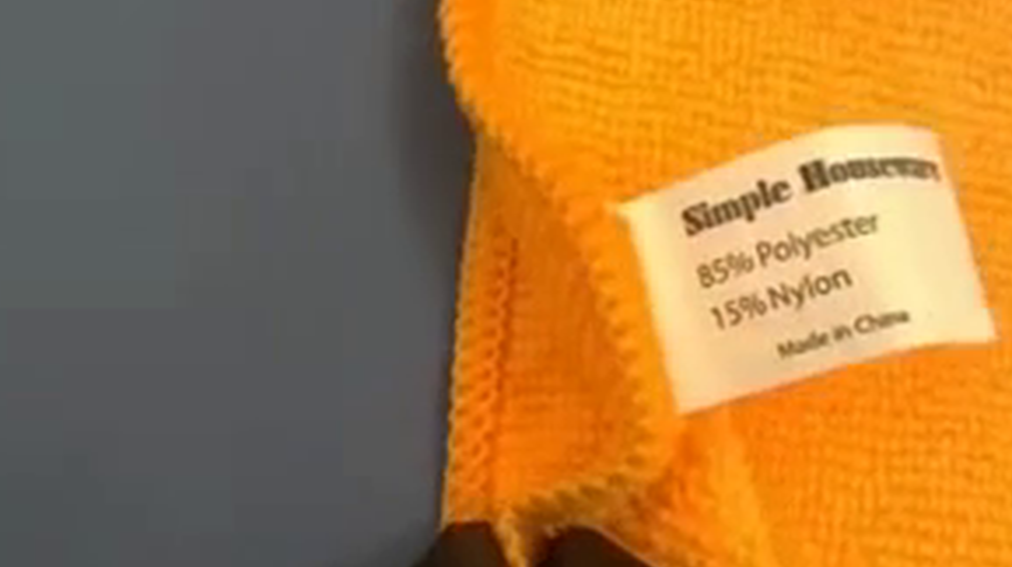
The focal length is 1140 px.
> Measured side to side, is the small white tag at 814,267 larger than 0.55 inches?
yes
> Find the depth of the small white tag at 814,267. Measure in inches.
4
